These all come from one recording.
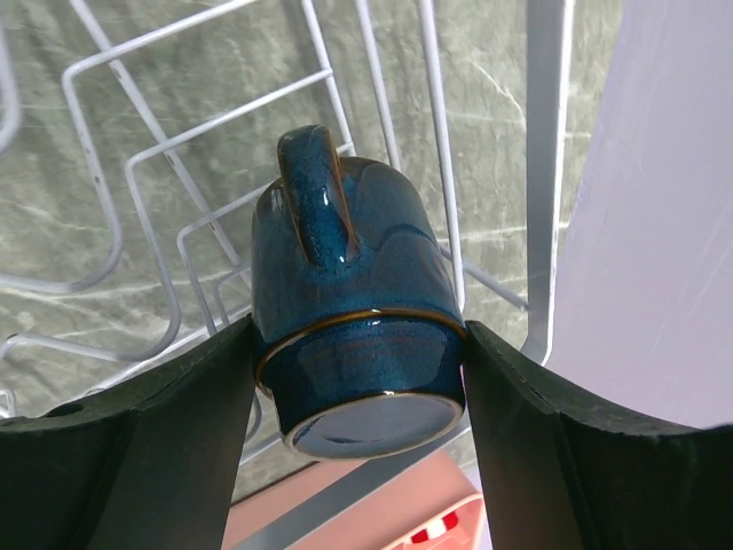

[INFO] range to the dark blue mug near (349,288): 11.5 cm
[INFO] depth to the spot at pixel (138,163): 16.9 cm
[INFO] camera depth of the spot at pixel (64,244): 17.3 cm
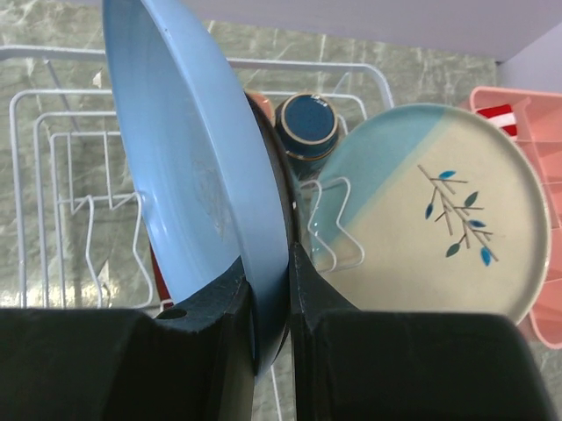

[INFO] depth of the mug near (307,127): 29.6 cm
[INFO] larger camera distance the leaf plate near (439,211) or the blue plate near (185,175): the leaf plate
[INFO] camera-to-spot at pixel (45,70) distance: 33.3 cm
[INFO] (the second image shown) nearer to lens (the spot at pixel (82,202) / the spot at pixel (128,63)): the spot at pixel (128,63)
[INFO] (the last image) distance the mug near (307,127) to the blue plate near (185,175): 11.9 cm
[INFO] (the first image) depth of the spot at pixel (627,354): 32.7 cm
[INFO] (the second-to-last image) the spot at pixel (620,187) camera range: 28.4 cm
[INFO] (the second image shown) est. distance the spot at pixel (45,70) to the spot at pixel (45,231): 15.9 cm
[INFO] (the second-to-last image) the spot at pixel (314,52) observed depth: 17.6 cm
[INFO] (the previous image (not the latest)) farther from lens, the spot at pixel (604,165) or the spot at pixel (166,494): the spot at pixel (604,165)
